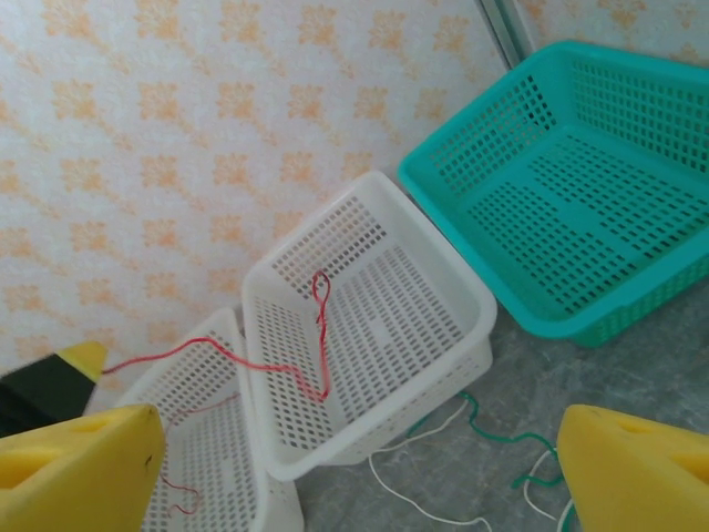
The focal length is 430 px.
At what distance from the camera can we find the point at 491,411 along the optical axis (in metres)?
0.418

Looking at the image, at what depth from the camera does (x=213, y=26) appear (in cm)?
51.7

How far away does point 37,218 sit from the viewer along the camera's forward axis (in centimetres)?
57.7

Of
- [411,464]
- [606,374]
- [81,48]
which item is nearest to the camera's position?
[606,374]

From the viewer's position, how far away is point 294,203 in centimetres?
67.0

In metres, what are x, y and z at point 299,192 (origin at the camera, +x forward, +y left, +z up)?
(0.663, 0.091, 0.107)

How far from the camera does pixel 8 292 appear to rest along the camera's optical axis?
0.619m

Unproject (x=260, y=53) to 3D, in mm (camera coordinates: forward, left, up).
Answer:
(547, 125, 265)

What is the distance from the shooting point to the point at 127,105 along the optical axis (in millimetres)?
536

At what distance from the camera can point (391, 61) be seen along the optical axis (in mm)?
598

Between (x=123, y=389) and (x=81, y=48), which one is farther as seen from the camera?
(x=123, y=389)

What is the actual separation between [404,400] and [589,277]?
0.769ft

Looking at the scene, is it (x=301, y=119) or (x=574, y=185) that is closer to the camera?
(x=574, y=185)

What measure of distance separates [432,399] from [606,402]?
151 millimetres

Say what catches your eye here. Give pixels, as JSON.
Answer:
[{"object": "thin red cable", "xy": [322, 355]}]

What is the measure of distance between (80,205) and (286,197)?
28.0 centimetres

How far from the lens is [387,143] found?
661mm

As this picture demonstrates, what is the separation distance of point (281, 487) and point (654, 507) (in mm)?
439
